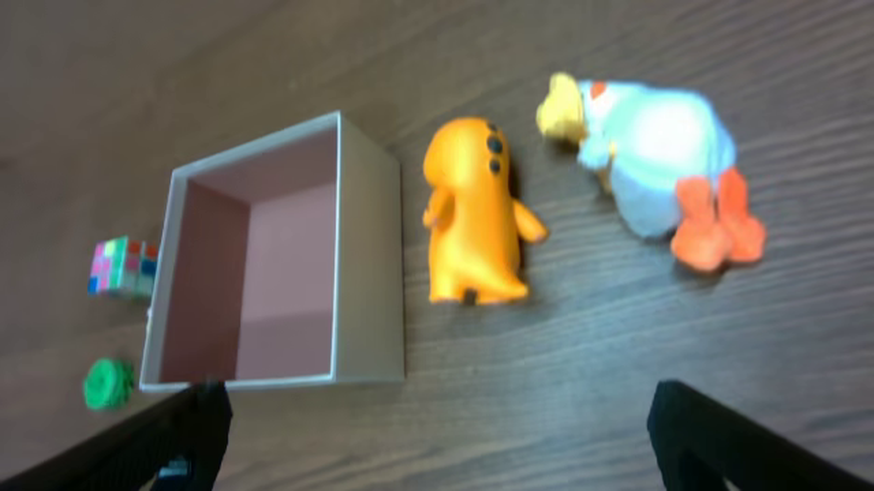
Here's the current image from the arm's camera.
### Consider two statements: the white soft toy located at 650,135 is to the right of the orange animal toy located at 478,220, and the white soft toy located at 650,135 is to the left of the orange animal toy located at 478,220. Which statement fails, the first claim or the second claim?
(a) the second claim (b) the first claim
(a) the second claim

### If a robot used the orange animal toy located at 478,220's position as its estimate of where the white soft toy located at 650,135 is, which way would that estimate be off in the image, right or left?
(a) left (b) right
(a) left

